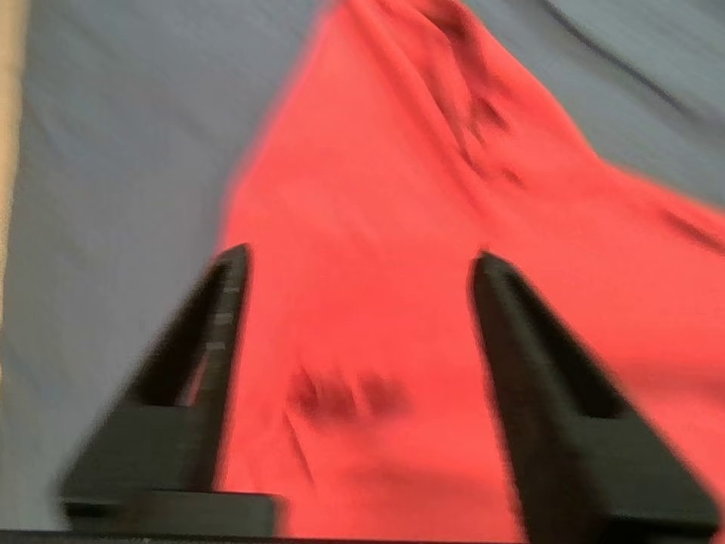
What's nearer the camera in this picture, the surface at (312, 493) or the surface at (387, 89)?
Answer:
Pretty sure it's the surface at (312, 493).
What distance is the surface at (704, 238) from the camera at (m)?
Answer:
Depth: 0.267 metres.
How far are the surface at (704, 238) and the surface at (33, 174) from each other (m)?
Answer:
About 0.347 metres.
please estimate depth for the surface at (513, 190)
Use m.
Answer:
Approximately 0.248 metres.
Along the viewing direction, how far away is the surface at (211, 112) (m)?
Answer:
The depth is 0.245 metres.
